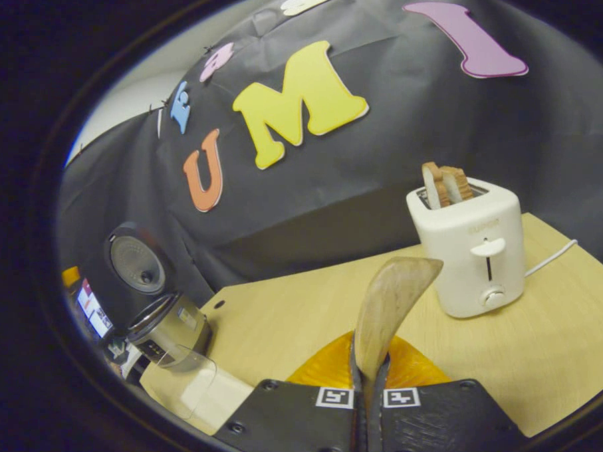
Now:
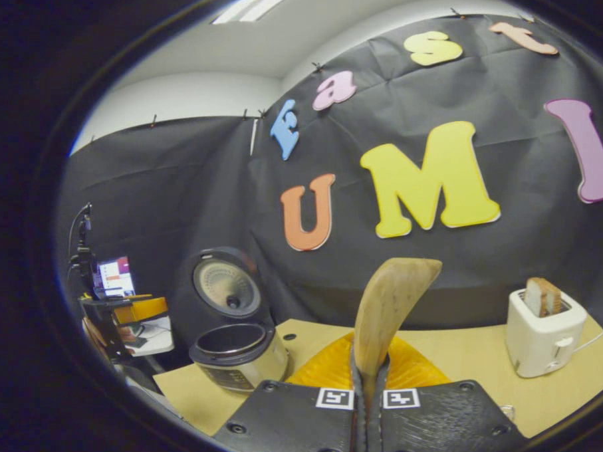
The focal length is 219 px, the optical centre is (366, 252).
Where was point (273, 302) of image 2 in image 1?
[208, 274]
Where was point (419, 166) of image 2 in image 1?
[279, 90]
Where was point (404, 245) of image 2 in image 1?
[285, 170]
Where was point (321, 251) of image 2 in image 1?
[220, 204]
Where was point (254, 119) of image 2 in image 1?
[159, 110]
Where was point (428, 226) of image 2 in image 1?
[299, 141]
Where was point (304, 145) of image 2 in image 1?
[195, 114]
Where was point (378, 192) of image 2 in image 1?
[250, 127]
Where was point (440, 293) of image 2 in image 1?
[329, 211]
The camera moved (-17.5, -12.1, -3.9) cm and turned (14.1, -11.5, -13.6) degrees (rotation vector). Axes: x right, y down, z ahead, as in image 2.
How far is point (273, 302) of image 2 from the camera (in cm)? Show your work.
In image 1: (208, 274)
Lens distortion: too large to triangulate
Estimated depth ≈ 110.3 cm
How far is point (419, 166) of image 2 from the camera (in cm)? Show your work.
In image 1: (279, 90)
Lens distortion: too large to triangulate
Estimated depth ≈ 55.9 cm
